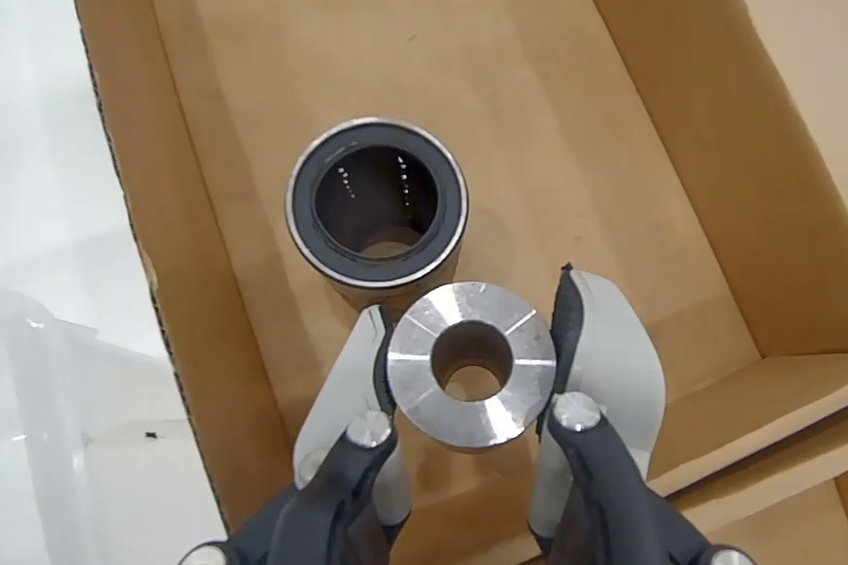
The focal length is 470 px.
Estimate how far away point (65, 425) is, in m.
0.10
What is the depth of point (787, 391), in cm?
15.4
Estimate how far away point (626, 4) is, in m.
0.20
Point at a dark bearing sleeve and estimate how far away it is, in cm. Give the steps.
Pixel: (298, 213)
Endpoints: (286, 198), (468, 215)
Size in the image = √((468 - 286)² + (215 - 198)²) = 183 px
True size ≈ 5.0 cm
Distance from the camera = focal length · true size / size in the image = 470 · 5.0 / 183 = 12.8 cm
